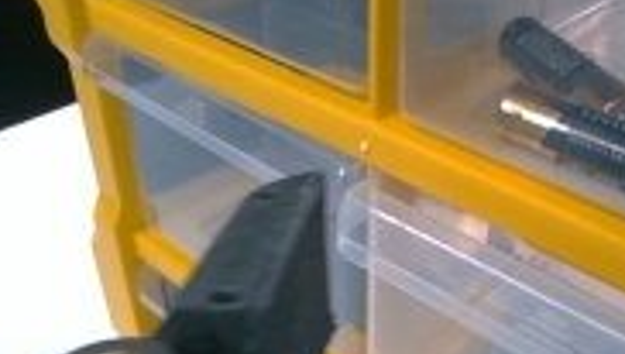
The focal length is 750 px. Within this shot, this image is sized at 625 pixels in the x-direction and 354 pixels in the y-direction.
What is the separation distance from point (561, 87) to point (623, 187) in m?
0.024

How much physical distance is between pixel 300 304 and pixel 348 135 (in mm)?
99

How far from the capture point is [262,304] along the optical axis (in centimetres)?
7.4

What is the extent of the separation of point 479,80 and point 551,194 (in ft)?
0.095

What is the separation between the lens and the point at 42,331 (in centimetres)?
43.1

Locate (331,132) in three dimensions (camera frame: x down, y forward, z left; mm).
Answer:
(-11, 185, -5)

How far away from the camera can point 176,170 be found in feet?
0.868

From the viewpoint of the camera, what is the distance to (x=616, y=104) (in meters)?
0.138

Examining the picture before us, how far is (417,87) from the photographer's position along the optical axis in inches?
6.63

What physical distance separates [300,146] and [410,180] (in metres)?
0.040

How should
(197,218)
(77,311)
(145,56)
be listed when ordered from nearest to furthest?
(145,56), (197,218), (77,311)

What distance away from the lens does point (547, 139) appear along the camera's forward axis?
0.488 ft

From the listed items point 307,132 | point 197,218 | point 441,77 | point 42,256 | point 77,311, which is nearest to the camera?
point 441,77

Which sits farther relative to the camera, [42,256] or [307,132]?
[42,256]

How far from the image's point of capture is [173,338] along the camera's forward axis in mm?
74

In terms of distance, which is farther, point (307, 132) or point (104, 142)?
point (104, 142)

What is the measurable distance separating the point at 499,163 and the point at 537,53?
0.026 metres

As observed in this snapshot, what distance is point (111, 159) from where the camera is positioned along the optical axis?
28.1 cm

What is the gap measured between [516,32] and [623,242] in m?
0.047

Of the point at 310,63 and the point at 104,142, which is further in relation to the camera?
the point at 104,142

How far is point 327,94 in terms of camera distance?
0.190m

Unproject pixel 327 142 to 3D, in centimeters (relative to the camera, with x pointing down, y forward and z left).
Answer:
(-0.8, 18.7, -0.4)

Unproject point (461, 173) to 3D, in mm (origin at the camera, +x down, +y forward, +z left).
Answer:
(-1, 160, -33)
